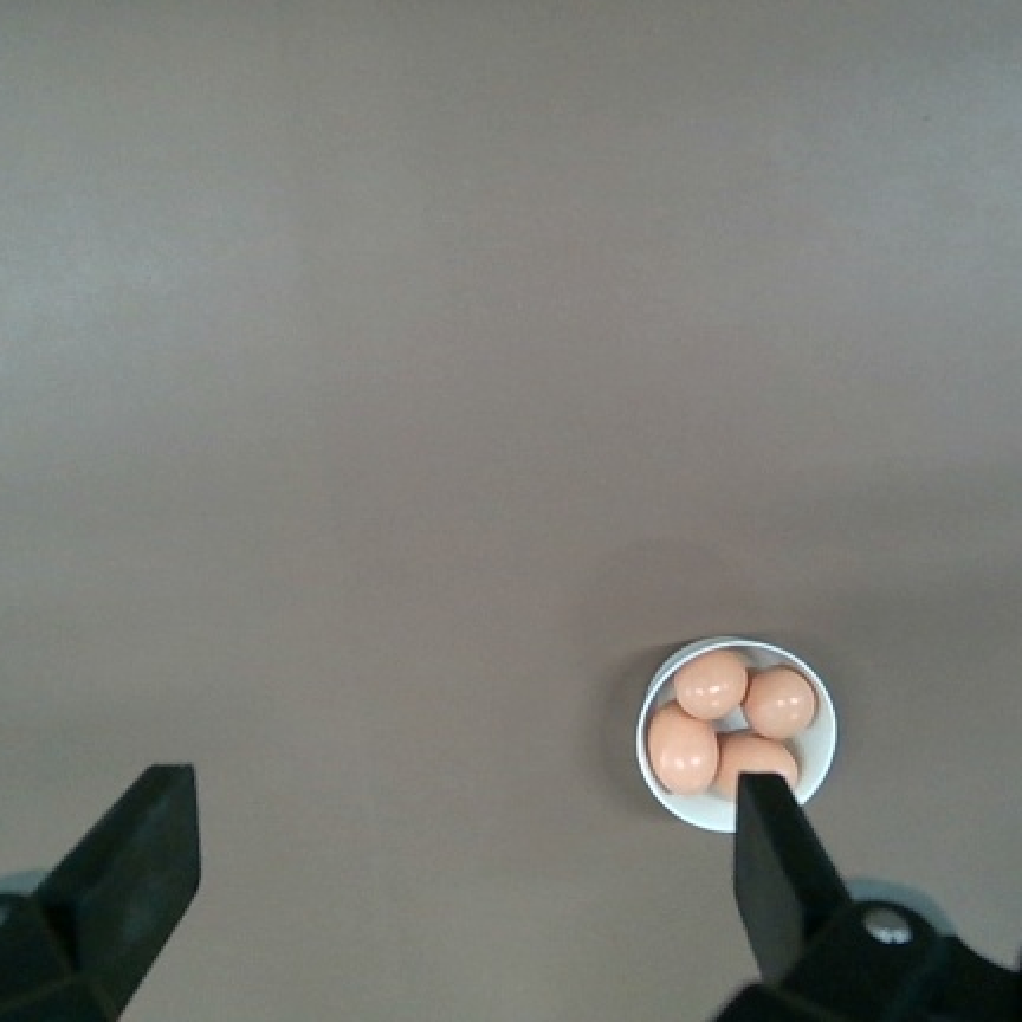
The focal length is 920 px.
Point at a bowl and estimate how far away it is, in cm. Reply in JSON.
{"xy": [706, 810], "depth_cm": 54.5}
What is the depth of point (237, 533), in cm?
56.0
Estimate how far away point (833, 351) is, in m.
0.558
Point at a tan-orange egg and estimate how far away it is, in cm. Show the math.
Location: (748, 751)
Edges: (720, 765), (796, 765)
Size in the image = 796 - 720 = 76 px
True size ≈ 4.6 cm
Distance = focal length × true size / size in the image = 920 × 4.6 / 76 = 55.7 cm
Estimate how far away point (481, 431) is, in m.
0.557
